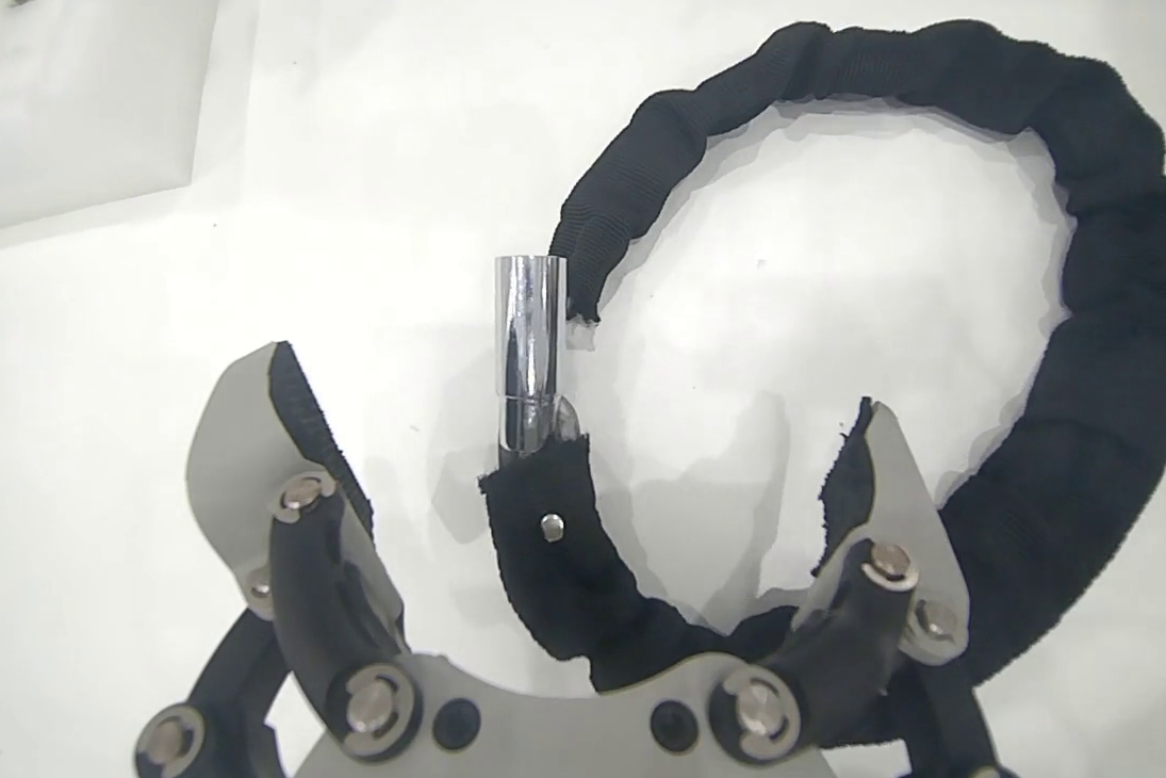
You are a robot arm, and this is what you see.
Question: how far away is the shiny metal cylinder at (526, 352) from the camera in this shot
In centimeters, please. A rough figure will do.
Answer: Roughly 13 cm from the viewpoint.

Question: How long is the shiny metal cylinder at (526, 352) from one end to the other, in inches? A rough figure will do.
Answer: It's 2 in long.

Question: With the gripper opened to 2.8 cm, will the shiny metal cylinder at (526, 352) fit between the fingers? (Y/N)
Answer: Y.

